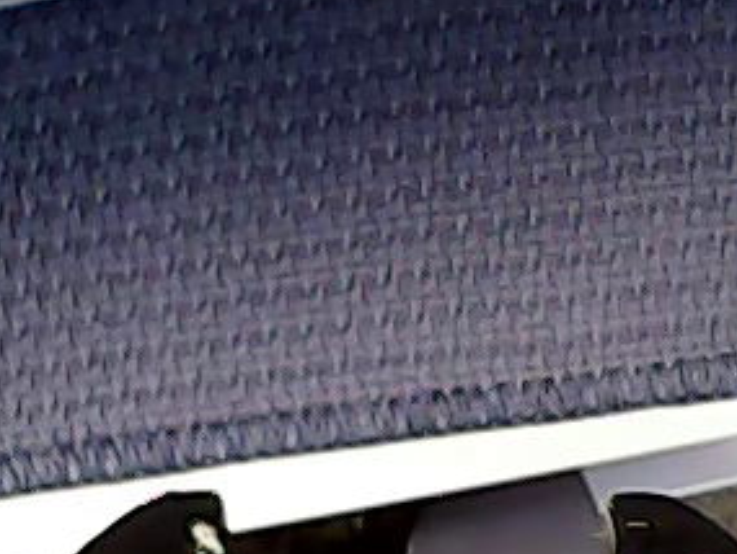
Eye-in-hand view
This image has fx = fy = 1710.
> Estimate the camera's range to the blue textured floor strip located at column 345, row 190.
roughly 0.289m
> What depth would a depth sensor at the camera report for pixel column 223, row 273?
roughly 0.292m
> At what distance from the camera does pixel column 140, row 322 appear?
roughly 0.294m
